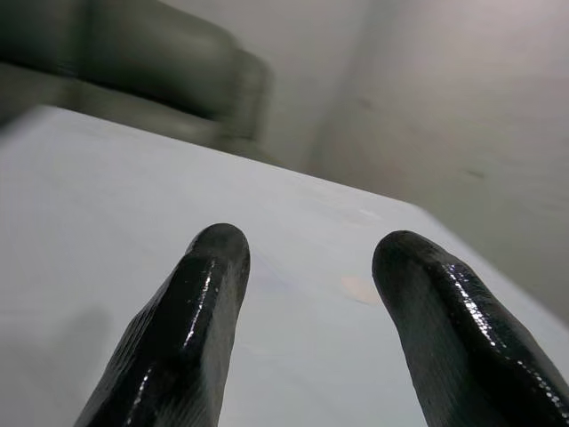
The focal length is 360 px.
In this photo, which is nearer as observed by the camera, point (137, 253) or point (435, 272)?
point (435, 272)

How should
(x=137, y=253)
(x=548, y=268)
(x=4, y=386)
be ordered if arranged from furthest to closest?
(x=548, y=268), (x=137, y=253), (x=4, y=386)

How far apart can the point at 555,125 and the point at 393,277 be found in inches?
38.08

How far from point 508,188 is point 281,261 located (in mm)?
746

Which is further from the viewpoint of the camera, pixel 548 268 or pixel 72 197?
pixel 548 268

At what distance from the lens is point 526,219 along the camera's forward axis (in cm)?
84.8

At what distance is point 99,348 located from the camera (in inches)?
8.82

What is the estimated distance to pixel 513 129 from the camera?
0.911 meters

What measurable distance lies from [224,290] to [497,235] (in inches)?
38.63

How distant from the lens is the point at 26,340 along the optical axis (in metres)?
0.211

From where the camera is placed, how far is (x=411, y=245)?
8.8 cm

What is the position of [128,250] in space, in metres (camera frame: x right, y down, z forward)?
(-0.145, 0.032, 0.324)

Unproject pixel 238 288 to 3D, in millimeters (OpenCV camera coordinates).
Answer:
(-12, 18, 86)

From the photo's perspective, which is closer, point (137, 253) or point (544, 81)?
point (137, 253)

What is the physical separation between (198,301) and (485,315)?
1.98 inches

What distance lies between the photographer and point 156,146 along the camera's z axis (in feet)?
2.541

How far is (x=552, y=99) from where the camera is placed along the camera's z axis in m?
0.843

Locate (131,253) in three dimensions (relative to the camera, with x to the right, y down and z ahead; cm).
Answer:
(-14.2, 3.5, 32.2)

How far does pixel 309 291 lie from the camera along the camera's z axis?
373 mm

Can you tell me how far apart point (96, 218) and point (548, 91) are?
0.991 metres

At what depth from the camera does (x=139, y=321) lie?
6.4cm

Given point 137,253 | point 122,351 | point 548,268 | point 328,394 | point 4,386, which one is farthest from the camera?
point 548,268

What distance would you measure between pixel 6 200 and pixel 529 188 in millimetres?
981
